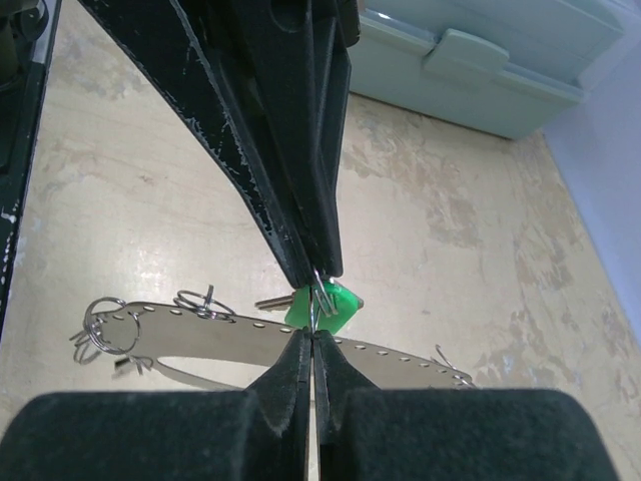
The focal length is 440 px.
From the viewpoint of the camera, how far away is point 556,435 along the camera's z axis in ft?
0.10

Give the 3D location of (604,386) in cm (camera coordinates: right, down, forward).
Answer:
(33.7, 17.3, 51.0)

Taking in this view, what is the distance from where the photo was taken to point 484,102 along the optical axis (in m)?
0.58

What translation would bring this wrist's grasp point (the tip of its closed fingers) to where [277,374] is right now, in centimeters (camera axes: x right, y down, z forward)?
(-0.7, 0.1, -5.3)

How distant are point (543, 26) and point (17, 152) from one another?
55.8cm

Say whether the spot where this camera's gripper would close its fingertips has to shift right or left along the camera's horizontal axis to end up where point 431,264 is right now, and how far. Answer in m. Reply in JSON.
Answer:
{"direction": "right", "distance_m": 0.127}

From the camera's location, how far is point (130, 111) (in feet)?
1.41

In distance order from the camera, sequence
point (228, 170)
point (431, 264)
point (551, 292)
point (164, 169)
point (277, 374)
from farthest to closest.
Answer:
point (551, 292)
point (431, 264)
point (164, 169)
point (228, 170)
point (277, 374)

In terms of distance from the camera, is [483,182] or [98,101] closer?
[98,101]

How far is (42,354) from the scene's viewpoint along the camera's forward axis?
305 mm

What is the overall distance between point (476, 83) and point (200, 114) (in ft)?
1.71

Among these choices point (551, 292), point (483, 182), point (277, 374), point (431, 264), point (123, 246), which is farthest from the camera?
point (483, 182)

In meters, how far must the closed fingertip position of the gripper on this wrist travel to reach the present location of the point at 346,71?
0.09

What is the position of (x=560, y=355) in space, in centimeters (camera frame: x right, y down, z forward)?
(28.1, 13.4, 50.5)

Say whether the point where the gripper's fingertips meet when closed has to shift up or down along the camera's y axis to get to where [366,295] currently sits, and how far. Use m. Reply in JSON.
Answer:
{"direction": "down", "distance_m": 0.027}

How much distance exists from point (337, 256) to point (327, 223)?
1.3 cm

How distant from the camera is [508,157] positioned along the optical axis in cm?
65.3

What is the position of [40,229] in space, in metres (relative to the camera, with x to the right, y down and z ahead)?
(-0.224, -0.008, 0.345)

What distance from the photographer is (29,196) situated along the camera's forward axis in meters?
0.35

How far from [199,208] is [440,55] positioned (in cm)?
32.3

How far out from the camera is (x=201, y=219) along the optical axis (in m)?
0.41

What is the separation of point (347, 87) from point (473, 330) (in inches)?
15.17

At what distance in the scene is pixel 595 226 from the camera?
2.162 ft

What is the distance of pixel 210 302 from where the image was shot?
37.1 centimetres

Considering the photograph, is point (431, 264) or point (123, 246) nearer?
point (123, 246)

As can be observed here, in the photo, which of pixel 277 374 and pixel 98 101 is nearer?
pixel 277 374

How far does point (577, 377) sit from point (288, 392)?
20.95 inches
